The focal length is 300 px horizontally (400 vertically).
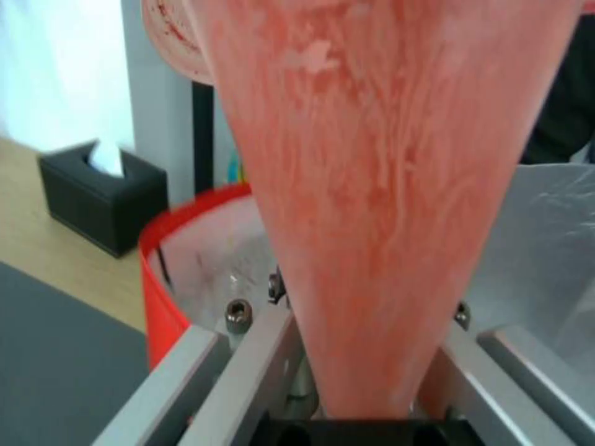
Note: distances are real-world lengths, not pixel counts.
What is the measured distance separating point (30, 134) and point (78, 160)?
37.5cm

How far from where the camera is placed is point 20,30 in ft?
2.270

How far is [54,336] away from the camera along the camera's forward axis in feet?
1.332

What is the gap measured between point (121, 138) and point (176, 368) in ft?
2.454

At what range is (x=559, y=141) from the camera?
74.5cm

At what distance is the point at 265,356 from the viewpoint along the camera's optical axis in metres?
0.073

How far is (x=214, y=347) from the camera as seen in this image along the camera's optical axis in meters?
0.078

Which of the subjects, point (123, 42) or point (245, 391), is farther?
point (123, 42)

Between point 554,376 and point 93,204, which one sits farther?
point 93,204

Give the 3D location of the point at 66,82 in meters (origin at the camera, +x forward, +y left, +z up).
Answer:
(0.694, 0.540, 0.242)

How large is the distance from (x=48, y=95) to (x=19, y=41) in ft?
0.333

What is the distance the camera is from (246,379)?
0.067 metres

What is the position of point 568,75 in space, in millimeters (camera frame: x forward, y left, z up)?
(680, -612, 249)

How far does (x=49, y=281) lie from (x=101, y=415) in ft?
0.778

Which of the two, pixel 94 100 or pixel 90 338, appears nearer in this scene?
pixel 90 338

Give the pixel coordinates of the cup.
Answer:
[384, 186]

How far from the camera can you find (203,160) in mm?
812

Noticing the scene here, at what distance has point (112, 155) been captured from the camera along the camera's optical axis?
22.76 inches
